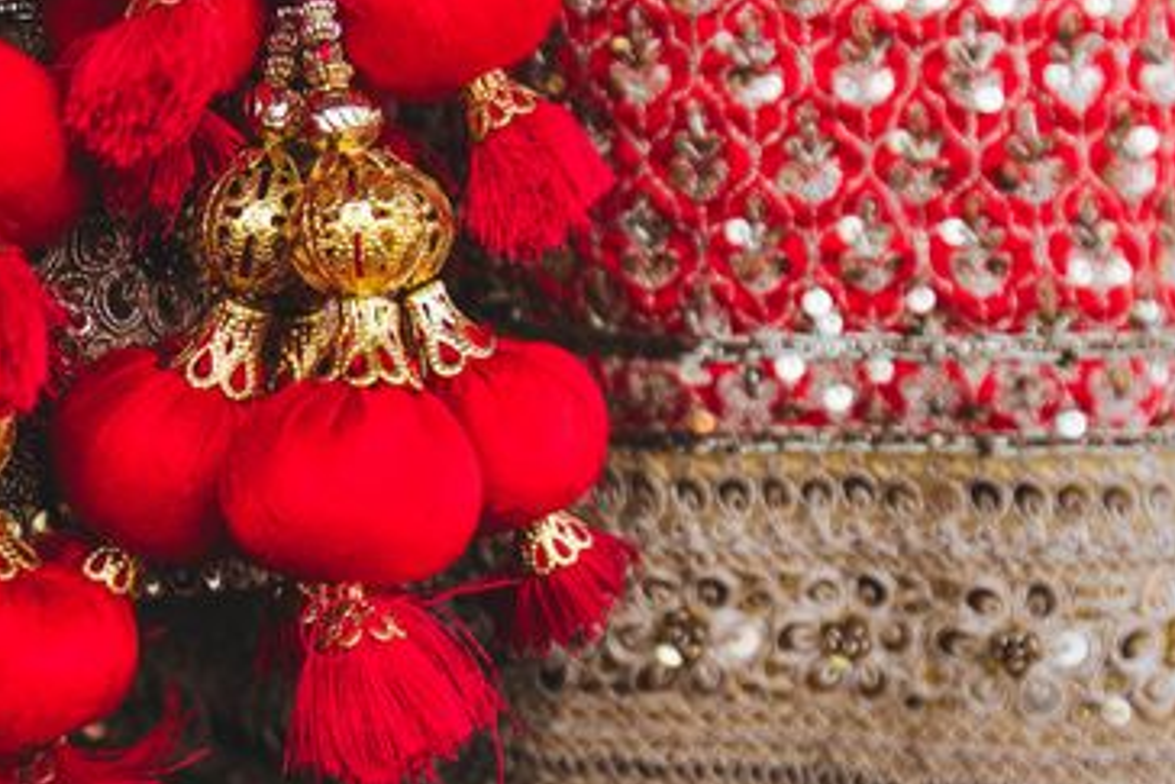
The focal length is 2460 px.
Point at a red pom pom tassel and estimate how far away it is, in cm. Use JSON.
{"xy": [382, 692], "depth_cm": 29.5}
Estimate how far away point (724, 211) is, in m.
0.323
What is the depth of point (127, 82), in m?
0.292
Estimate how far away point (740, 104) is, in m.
0.322
